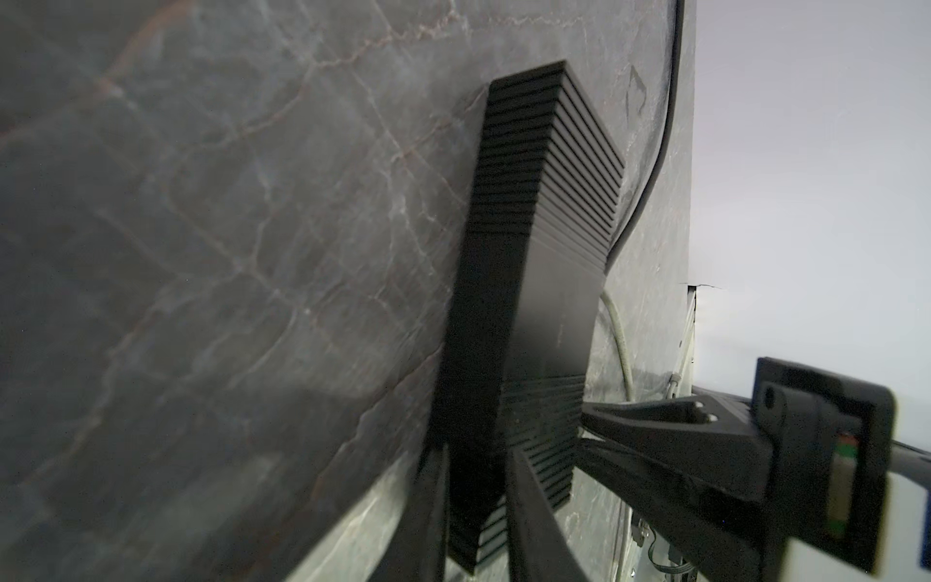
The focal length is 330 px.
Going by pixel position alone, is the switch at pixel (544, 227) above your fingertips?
Yes.
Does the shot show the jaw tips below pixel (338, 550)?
No.
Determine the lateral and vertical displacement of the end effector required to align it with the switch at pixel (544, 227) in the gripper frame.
To center the switch at pixel (544, 227) on the tool axis, the gripper moves 2.4 cm to the right and 5.8 cm up.
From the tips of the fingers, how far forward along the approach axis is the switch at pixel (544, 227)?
3.5 cm more.
